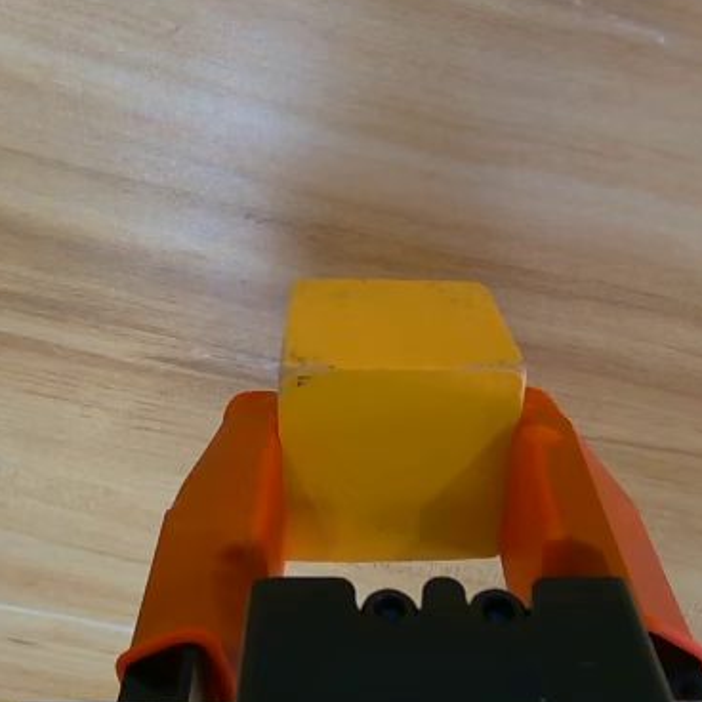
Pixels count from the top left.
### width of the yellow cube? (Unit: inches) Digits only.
1.6

